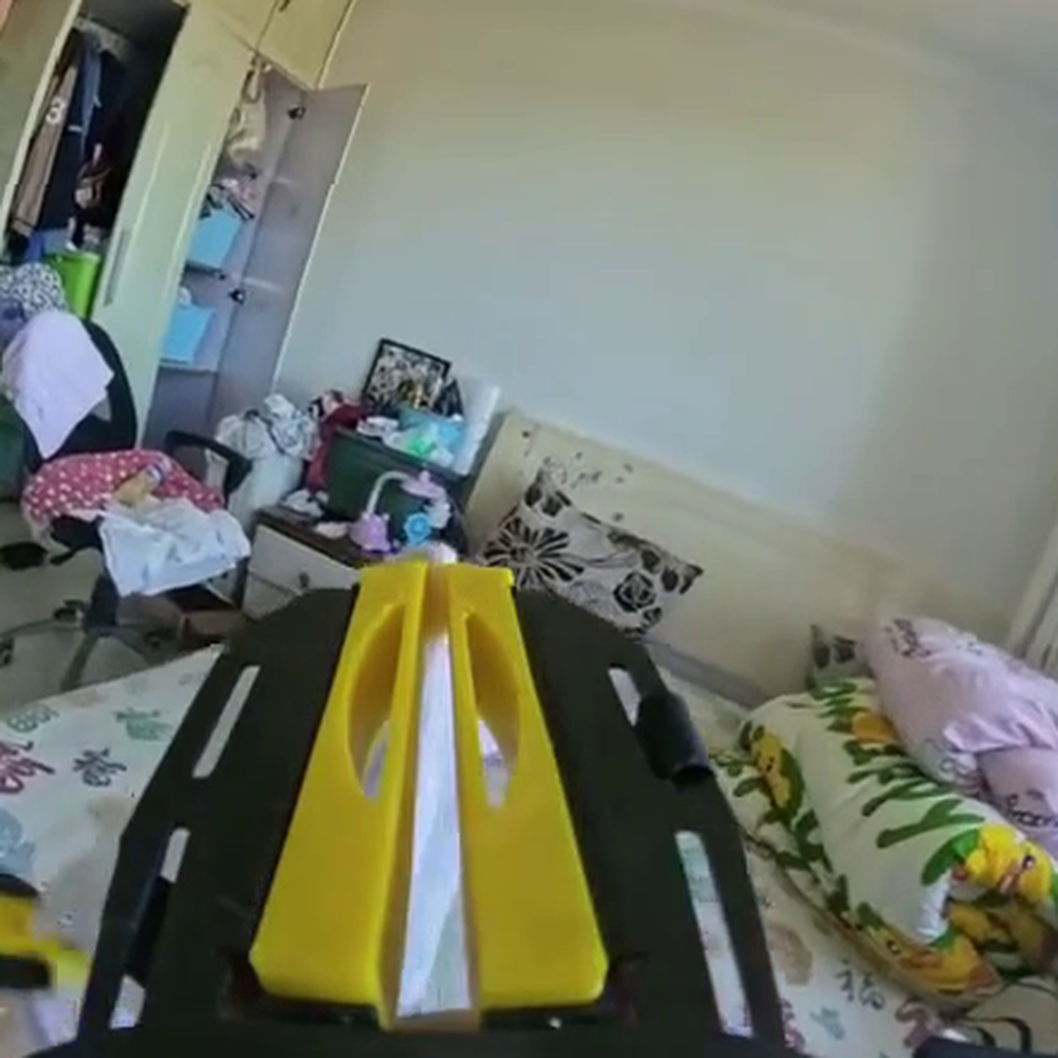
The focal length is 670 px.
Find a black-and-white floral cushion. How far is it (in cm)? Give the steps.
Position in the image: (556, 546)
Opposite edges: (506, 515), (663, 612)
Span in pixels = √((663 - 506)² + (612 - 515)²) = 185 px
Physical span ≈ 54.1 cm
Depth = focal length · physical span / span in pixels = 670 · 54.1 / 185 = 195.9 cm
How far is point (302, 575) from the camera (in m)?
2.016
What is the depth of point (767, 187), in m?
1.775
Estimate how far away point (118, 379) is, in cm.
171.7
